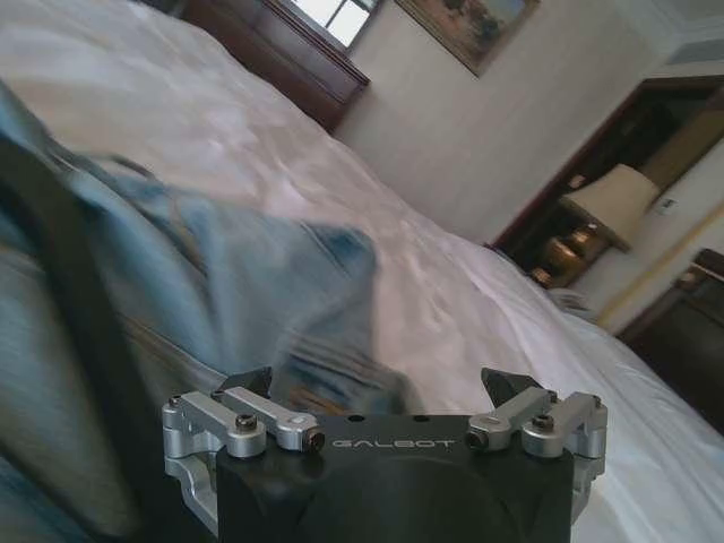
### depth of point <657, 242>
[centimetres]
216.8

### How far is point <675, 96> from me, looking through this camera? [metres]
2.834

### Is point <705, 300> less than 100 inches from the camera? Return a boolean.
true

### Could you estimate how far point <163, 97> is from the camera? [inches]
23.0

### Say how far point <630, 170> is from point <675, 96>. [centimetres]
115.9

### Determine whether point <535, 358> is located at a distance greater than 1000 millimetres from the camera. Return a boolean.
false

